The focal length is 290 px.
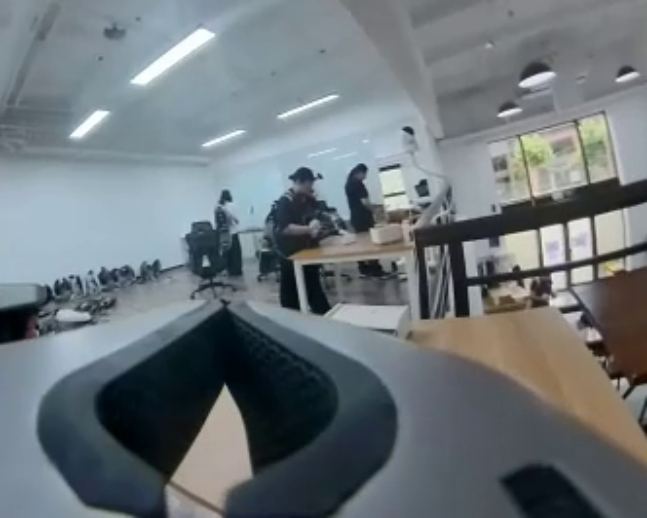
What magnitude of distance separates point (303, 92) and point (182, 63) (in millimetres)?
2740

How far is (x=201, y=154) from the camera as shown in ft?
19.131

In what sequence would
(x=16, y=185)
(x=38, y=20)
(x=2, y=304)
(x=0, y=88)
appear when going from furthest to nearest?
(x=16, y=185)
(x=0, y=88)
(x=38, y=20)
(x=2, y=304)

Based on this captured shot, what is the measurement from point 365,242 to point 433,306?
1250mm

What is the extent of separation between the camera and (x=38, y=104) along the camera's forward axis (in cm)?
285.2

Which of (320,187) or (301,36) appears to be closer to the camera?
(301,36)

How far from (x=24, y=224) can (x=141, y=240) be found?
95.69 inches

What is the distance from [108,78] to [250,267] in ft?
14.068

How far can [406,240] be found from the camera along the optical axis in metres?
2.446

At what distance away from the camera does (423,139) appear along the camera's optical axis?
17.686ft

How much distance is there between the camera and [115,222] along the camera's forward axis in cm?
490.9

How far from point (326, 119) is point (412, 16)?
103.03 inches

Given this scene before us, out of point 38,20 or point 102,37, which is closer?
point 38,20

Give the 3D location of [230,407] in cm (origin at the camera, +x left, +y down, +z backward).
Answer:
(19.9, 37.0, -69.7)

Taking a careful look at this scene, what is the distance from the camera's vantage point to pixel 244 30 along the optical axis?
3.019 meters

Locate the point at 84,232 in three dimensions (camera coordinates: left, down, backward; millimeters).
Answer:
(4350, -205, -4328)

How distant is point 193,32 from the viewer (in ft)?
5.779

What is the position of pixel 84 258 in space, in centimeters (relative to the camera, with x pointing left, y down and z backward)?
(430.7, 28.1, -437.7)

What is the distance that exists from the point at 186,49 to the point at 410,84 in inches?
89.87

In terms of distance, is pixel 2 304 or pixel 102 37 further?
pixel 102 37

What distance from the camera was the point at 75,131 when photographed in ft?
9.780

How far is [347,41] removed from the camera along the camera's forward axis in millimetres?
4155

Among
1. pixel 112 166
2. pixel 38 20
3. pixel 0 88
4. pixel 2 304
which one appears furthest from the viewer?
pixel 112 166
